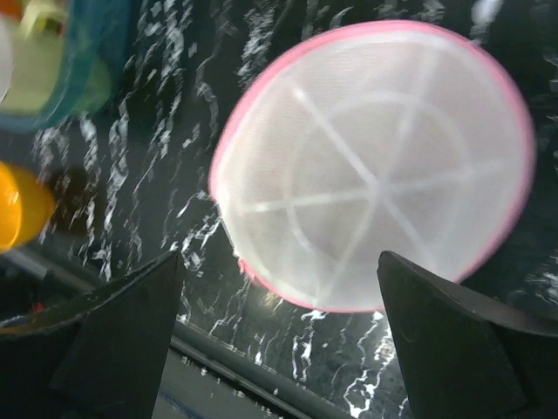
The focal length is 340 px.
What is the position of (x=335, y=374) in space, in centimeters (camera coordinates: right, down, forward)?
(5.0, 15.1, 32.0)

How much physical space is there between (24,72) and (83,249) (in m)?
0.233

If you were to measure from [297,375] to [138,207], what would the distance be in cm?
26.0

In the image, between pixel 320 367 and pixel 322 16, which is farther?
pixel 320 367

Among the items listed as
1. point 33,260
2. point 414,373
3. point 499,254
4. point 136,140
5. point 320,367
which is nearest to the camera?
point 414,373

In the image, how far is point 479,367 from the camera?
73 millimetres

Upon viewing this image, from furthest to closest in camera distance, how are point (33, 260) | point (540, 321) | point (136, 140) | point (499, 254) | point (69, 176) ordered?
1. point (33, 260)
2. point (69, 176)
3. point (136, 140)
4. point (499, 254)
5. point (540, 321)

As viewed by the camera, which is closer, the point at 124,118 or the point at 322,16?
the point at 322,16

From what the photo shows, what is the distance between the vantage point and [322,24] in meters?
0.294

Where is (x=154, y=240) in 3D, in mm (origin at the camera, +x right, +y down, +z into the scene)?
(-149, 32, 397)

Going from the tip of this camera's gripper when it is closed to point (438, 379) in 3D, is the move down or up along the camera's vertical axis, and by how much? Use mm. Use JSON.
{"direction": "down", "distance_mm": 26}

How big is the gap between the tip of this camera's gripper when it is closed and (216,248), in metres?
0.224

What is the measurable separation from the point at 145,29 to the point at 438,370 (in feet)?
1.390

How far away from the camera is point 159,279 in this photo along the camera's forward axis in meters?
0.119

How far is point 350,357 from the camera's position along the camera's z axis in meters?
0.312

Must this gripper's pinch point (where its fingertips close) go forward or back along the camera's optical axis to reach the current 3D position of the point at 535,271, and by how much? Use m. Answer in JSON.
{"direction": "forward", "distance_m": 0.097}

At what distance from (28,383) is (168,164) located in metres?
0.340

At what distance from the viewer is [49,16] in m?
0.302

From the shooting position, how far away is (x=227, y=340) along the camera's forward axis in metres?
0.367

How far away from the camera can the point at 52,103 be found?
324mm

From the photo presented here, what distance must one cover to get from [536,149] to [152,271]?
265mm

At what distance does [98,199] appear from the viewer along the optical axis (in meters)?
0.431

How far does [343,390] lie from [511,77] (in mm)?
294

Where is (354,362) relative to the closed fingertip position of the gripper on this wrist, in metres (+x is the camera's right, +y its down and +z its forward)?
(0.067, 0.117, 0.161)

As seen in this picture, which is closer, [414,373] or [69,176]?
[414,373]

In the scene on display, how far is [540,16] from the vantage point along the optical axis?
0.232 metres

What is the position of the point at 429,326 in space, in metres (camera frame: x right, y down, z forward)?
(0.042, 0.032, 0.096)
